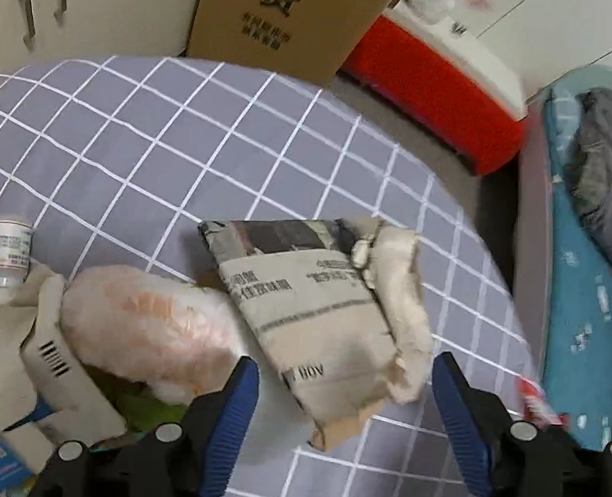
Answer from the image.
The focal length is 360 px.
### Which is at a greater distance from the camera, the pink plastic bag at (x=150, y=325) or the spot at (x=480, y=304)?
The spot at (x=480, y=304).

### Which is at a greater distance from the camera, the spot at (x=592, y=283) or the spot at (x=337, y=109)?
The spot at (x=592, y=283).

### Which is at a greater distance from the camera, the spot at (x=207, y=326) or the spot at (x=83, y=260)?
The spot at (x=83, y=260).

